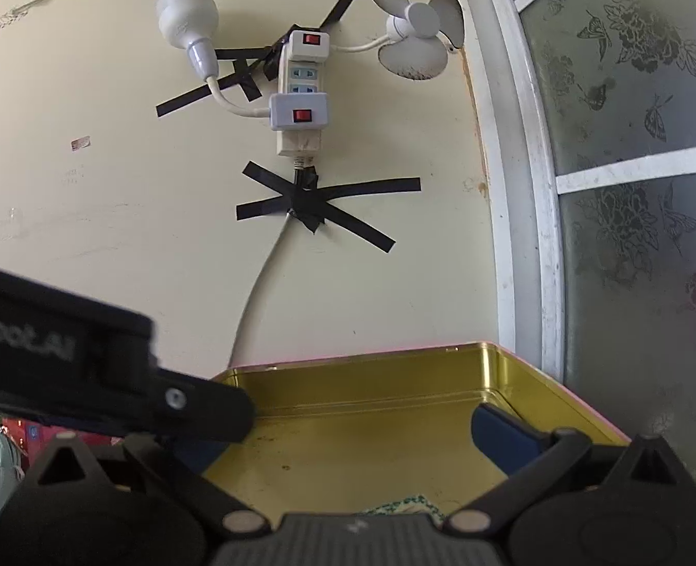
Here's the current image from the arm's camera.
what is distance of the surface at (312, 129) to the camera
42.6 cm

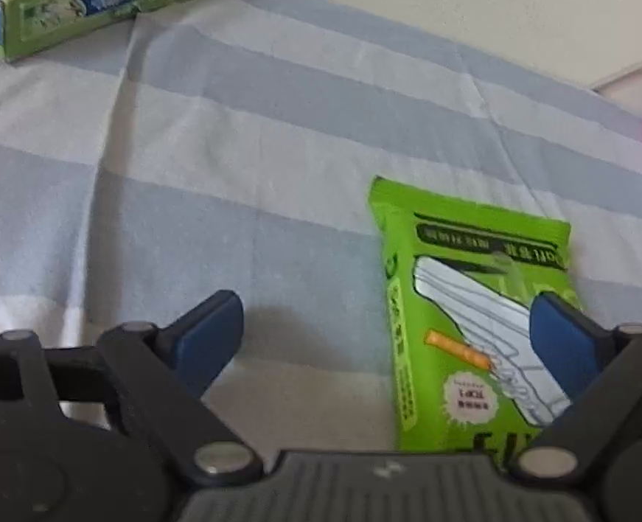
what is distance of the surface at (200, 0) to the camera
29.4 cm

